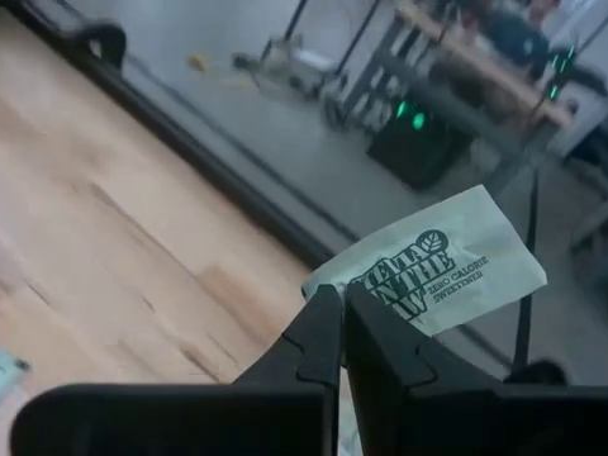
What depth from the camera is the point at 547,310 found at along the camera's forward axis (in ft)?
7.557

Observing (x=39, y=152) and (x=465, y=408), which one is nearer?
(x=465, y=408)

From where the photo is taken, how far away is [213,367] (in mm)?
279

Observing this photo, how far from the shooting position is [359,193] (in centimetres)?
242.7

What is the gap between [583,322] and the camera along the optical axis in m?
2.407

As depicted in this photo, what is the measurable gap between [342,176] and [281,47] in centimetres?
152.5

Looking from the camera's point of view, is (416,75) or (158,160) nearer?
(158,160)

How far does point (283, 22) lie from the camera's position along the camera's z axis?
3442 millimetres

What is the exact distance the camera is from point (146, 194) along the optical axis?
0.367 metres

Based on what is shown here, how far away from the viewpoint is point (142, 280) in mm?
302

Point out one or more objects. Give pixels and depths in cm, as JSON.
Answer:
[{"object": "dark frame rail", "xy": [199, 151], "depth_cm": 42.1}, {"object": "tabletop", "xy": [47, 241], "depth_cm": 29.0}]

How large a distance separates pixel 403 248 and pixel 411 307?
0.016 metres

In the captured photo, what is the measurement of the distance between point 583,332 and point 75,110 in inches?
107.37

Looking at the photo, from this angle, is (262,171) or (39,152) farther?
(262,171)

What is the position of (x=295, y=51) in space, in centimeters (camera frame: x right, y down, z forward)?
(-6.6, -141.9, 331.0)

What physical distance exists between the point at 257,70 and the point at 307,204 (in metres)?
1.504

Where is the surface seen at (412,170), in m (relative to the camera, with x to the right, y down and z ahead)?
(0.708, -0.377, 2.698)

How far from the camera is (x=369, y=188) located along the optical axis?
2.520 meters
